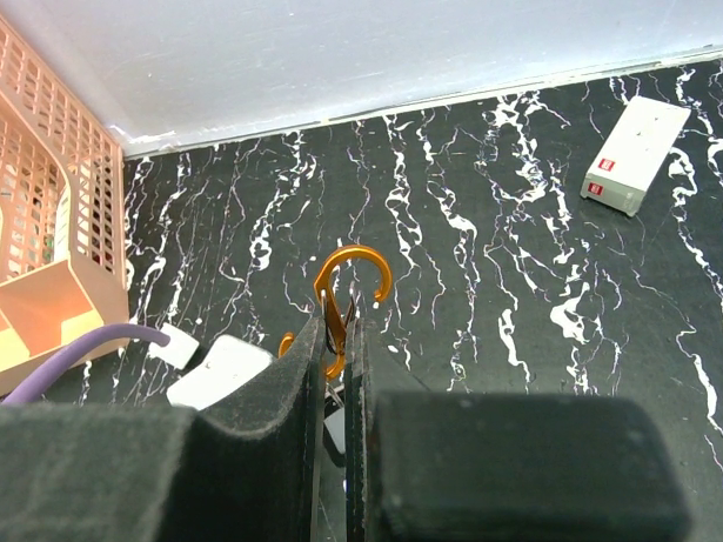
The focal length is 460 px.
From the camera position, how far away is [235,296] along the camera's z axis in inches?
19.26

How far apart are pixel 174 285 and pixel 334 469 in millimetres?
272

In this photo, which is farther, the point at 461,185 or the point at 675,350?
the point at 461,185

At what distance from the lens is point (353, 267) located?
485 millimetres

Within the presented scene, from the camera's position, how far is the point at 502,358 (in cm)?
39.8

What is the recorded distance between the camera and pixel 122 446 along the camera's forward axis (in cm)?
3.2

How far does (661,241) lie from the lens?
41.6 centimetres

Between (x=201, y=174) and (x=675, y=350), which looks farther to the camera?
(x=201, y=174)

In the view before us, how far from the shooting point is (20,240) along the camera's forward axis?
52.3cm

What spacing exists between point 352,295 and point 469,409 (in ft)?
1.346

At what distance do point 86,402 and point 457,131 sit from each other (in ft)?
1.623

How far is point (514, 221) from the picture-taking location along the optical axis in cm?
46.0

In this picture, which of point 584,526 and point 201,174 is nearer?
point 584,526

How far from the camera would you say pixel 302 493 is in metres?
0.073

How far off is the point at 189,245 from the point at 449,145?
1.051 ft

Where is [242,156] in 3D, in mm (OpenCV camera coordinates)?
(-151, -145, 591)

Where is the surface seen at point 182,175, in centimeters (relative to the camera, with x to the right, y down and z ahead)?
(-23.1, -12.3, 59.9)

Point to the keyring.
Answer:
[348, 251]
